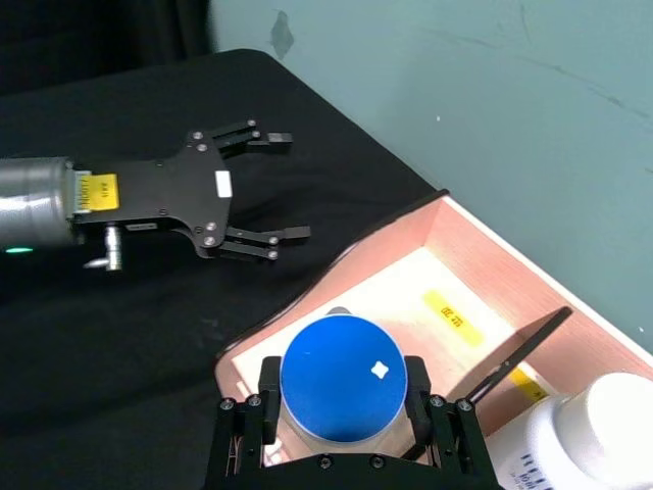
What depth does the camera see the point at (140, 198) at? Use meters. Around 0.257 m.
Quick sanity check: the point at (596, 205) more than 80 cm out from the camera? no
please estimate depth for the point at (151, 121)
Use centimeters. Close to 54.6 cm.
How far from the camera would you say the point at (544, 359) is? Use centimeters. 27.0 cm, roughly.
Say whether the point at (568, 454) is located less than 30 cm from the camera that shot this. yes
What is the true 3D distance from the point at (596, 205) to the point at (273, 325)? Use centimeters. Somewhere around 30.9 cm.
